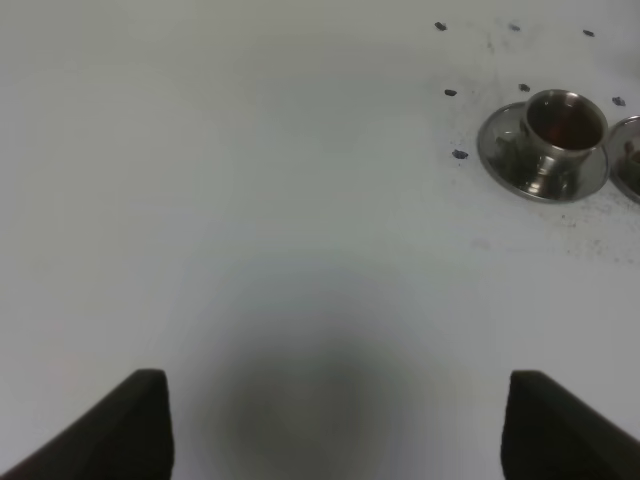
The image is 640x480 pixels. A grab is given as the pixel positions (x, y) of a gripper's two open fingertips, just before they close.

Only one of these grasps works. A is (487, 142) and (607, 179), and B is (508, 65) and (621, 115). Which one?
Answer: A

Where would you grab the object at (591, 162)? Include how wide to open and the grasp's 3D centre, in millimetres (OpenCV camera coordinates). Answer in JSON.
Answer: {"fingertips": [[487, 151], [611, 151]], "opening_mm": 89, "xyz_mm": [161, -60, 427]}

